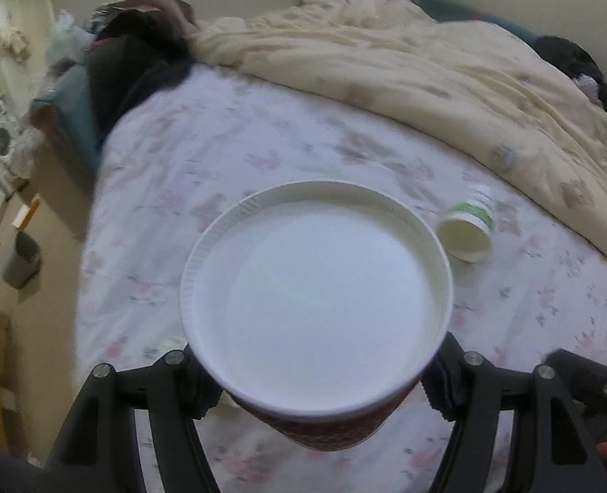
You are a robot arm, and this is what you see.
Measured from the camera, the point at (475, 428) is 1.7 inches away.
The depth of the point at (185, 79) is 25.5 inches.
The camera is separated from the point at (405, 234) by 3.3 inches.
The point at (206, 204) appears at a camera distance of 14.6 inches.
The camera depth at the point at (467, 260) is 11.7 inches.
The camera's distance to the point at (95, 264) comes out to 11.7 inches.
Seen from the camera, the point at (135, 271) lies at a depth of 12.0 inches.
